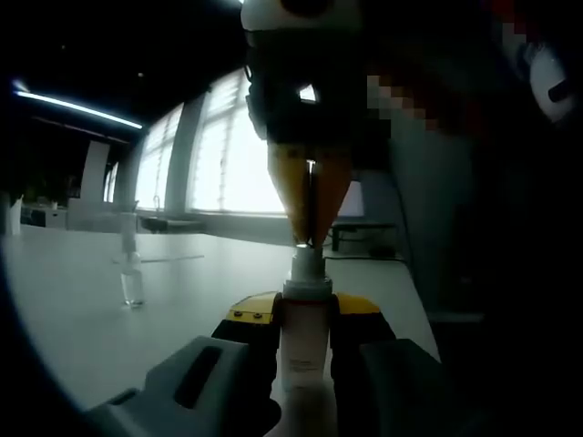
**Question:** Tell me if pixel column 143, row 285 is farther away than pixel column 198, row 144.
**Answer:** Nope

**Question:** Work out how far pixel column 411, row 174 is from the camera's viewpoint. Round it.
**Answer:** ~101 cm

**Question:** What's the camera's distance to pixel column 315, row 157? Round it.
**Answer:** ~11 cm

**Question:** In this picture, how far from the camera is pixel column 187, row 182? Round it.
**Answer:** ~217 cm

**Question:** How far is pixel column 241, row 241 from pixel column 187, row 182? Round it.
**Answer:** ~170 cm

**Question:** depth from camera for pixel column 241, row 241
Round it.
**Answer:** ~97 cm

